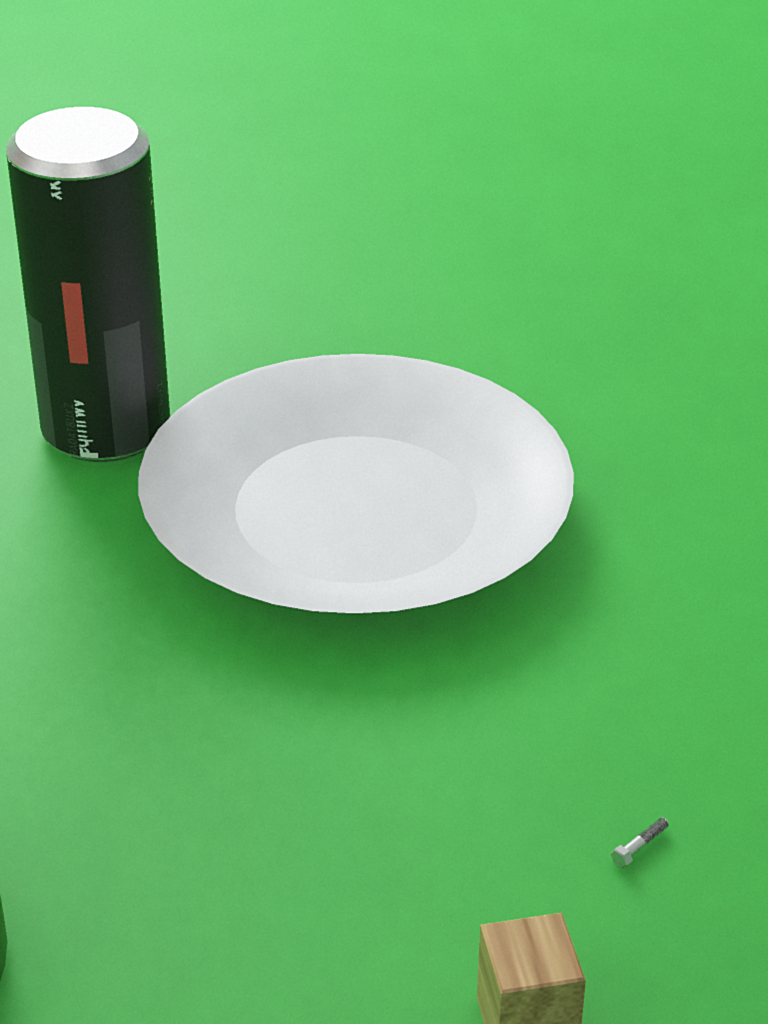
From the bolt @ x=638, y=843, how far is point x=0, y=249 in centimetres? Just the number.
46.2
Between the plate @ x=355, y=483 and the block @ x=529, y=972, which is at greater depth?
plate
Looking at this photo, what's the depth of the can @ x=90, y=280 in centimetres? Just the number.
75.3
Order point x=322, y=156 and point x=395, y=522 by distance to the camera: which is closest?
point x=395, y=522
More than 36 centimeters between the camera and the bolt @ x=638, y=843? Yes or no?
yes
Give the depth of point x=482, y=745 relative to the camera. Measure in centimetres. Just the number.
68.0
dist the plate @ x=355, y=483 to the can @ x=90, y=280 in centimetres? Just the number.
13.0
Order point x=186, y=103 and point x=422, y=595 by distance to the camera: which is closest?
point x=422, y=595
